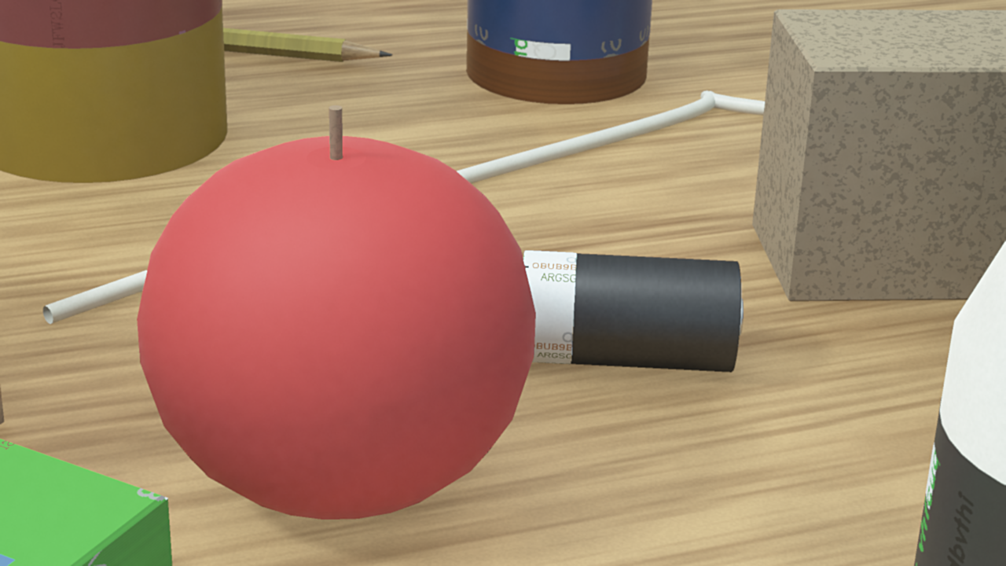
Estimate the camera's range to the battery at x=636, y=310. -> It's about 15.8 inches away.
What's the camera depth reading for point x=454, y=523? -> Looks like 14.1 inches.
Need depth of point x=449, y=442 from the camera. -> Approximately 13.1 inches.
